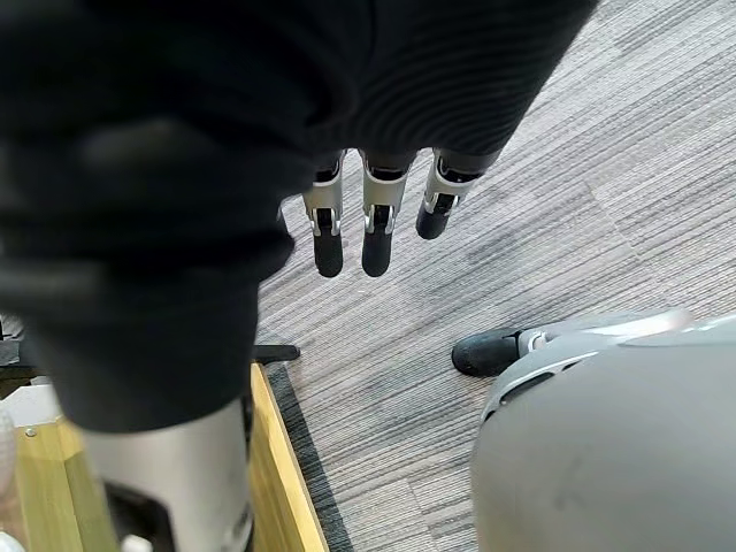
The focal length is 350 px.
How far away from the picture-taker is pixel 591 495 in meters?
0.062

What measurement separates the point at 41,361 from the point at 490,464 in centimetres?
10.1

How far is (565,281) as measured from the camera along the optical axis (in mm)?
493

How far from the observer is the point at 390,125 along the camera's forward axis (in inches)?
2.76

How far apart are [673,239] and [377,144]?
55.7 cm

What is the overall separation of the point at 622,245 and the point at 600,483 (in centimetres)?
52.7

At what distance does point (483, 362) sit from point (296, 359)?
1.074 feet

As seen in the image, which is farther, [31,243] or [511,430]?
[511,430]

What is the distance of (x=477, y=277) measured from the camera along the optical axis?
1.765 ft

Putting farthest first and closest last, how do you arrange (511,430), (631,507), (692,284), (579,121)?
(579,121), (692,284), (511,430), (631,507)

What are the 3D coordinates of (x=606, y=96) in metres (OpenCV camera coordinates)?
(0.360, -0.279, 0.498)

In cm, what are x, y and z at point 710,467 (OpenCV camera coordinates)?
(6.9, 3.5, 6.6)

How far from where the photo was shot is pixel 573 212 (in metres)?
0.498

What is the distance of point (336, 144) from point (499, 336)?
1.610ft

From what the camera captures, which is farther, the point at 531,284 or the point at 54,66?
the point at 531,284

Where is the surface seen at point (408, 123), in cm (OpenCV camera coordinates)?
(1.0, -3.3, 7.0)

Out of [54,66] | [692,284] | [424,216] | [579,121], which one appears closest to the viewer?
[54,66]

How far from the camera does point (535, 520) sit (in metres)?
0.069

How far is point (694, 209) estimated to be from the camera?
0.446 meters

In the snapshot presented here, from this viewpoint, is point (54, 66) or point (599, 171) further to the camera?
point (599, 171)

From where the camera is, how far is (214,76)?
39 mm

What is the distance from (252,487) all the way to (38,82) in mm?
596

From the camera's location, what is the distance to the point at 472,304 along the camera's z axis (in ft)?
1.762
